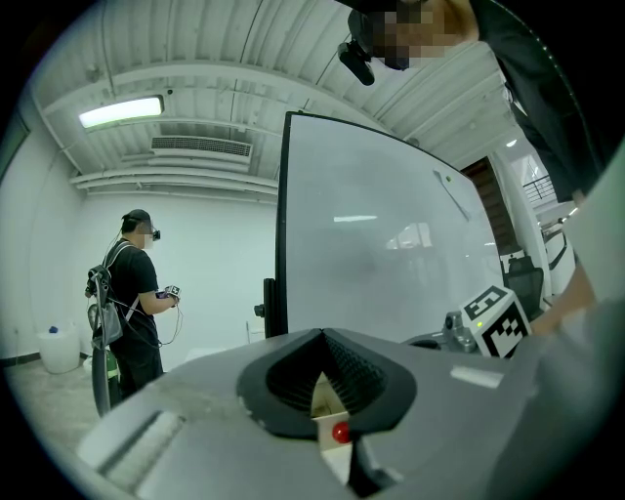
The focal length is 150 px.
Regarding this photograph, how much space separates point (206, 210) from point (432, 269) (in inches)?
99.53

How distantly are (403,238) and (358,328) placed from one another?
0.824 feet

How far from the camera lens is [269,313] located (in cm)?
23.1

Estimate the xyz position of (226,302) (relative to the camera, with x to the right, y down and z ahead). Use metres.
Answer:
(-1.156, 0.663, 1.701)

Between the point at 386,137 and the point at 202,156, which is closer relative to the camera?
the point at 386,137

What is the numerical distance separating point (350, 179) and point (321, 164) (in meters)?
0.084

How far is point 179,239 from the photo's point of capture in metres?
1.644

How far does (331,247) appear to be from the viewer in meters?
0.299

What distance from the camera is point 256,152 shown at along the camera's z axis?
1.615 m

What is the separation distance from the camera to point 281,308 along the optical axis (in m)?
0.245

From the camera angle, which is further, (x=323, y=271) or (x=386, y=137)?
(x=386, y=137)

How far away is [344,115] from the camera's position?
3.729 feet

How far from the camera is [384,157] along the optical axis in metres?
0.425

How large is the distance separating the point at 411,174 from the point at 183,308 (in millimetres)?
2546

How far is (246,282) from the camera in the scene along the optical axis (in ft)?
6.050

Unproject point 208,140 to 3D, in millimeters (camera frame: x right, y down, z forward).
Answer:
(-1200, -1263, 1212)

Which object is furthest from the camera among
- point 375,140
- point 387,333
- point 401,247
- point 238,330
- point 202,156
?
point 238,330
